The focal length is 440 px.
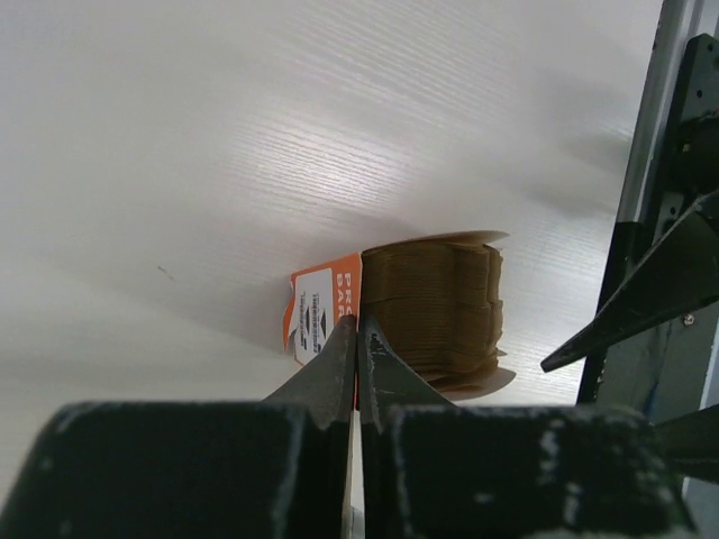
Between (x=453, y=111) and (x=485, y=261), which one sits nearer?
(x=485, y=261)

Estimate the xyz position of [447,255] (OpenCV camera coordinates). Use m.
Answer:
(0.033, -0.007, 0.174)

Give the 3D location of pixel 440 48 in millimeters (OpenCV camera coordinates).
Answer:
(51, -148, 288)

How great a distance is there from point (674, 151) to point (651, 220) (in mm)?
60

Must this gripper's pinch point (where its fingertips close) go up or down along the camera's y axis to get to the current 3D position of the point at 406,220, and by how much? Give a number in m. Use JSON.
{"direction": "up", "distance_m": 0.052}

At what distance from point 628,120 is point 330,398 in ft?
1.213

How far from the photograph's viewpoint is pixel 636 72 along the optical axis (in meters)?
0.344

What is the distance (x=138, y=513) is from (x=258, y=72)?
0.857ft

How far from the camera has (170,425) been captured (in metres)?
0.034

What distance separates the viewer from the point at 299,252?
265 mm

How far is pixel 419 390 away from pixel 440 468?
0.179ft

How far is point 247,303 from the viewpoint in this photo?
0.257 metres

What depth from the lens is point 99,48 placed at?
0.737 ft

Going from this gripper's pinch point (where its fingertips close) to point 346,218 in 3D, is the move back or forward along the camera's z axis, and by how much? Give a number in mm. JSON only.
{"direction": "forward", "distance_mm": 124}

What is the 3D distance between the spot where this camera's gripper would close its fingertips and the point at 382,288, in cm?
2.0

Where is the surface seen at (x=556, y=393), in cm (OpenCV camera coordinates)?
(14.9, 9.3, 33.6)

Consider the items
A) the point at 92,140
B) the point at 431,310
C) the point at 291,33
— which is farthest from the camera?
the point at 291,33

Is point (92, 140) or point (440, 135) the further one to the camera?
point (440, 135)

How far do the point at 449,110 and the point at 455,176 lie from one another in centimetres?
4.4

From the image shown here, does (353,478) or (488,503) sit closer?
(488,503)

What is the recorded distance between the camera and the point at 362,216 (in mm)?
277

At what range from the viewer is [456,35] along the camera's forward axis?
291mm

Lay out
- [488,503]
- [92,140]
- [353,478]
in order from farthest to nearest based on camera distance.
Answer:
[92,140]
[353,478]
[488,503]

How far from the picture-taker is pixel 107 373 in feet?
0.769

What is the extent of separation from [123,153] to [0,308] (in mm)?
98

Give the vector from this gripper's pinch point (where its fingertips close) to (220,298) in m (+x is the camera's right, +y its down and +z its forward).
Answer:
(-0.080, -0.003, 0.102)

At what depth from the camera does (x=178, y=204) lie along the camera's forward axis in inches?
9.50
